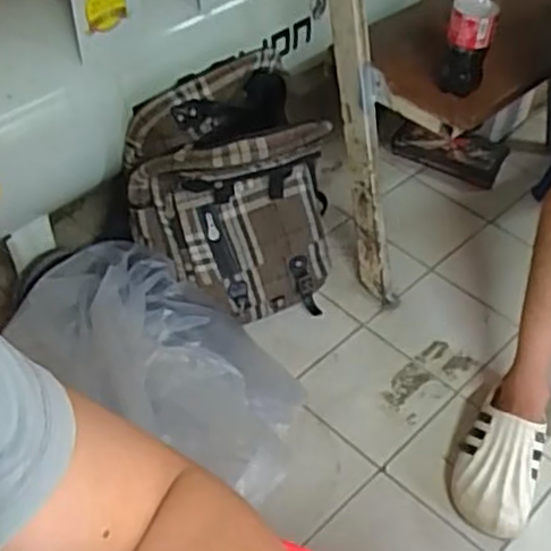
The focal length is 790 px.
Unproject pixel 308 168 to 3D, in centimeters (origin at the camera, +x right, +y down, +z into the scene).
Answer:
(5.3, -16.9, 124.2)

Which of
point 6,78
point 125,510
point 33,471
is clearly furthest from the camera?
point 6,78

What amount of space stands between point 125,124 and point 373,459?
1.956 ft

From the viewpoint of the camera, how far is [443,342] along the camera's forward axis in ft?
4.221

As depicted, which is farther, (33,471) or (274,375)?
(274,375)

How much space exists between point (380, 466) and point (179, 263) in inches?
16.41

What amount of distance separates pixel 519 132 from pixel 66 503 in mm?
1555

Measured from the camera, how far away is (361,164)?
1.184 meters

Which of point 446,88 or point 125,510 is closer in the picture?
point 125,510

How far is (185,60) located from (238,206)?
22.6 centimetres

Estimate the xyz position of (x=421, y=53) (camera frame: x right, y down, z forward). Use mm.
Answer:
(201, -306, 1086)

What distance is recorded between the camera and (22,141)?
1031mm

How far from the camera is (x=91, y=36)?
1.010m

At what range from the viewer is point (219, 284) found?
1.196 m

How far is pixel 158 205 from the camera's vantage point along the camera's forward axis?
45.39 inches

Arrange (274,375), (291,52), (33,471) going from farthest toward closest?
(291,52)
(274,375)
(33,471)

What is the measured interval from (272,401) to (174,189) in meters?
0.335

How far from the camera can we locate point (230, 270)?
1.202 m

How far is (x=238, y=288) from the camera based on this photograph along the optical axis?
47.68 inches

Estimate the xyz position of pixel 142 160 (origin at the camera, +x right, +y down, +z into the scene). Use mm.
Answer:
(-184, -159, 1088)

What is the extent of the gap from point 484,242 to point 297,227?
412mm

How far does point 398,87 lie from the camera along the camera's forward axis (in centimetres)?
109.0
